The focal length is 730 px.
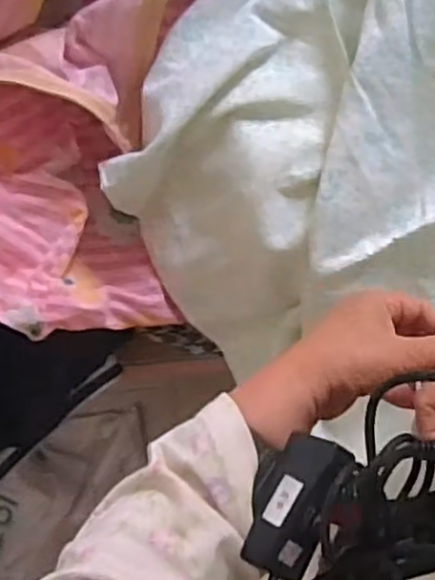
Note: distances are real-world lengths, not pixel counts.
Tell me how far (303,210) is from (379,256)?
0.07 meters

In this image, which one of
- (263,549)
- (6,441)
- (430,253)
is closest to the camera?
(263,549)

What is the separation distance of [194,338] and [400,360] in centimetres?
34.4

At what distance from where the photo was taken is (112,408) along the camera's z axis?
1.28 metres

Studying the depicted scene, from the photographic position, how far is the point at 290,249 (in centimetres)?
57.1

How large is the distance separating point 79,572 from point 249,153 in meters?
0.33

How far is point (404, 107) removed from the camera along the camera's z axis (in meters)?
0.54

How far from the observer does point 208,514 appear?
365 millimetres

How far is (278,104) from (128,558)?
358 millimetres

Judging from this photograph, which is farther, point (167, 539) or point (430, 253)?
point (430, 253)

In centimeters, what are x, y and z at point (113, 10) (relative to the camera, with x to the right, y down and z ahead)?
(-7.6, -20.7, 54.9)

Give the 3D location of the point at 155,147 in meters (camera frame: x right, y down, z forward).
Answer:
(-0.046, -0.110, 0.567)

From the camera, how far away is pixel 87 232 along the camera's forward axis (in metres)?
0.64

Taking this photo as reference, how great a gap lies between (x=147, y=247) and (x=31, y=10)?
0.21m

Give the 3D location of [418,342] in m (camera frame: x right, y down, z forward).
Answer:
(0.117, 0.031, 0.414)

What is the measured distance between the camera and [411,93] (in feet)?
1.75

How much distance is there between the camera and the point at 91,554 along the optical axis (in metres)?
0.36

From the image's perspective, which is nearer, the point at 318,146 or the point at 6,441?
the point at 318,146

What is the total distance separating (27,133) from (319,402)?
1.118 ft

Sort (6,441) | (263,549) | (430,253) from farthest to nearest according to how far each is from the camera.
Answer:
(6,441)
(430,253)
(263,549)

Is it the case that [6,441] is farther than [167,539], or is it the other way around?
[6,441]

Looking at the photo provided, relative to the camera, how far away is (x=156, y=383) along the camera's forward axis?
1290 millimetres

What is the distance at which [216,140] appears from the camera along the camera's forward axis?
1.892ft
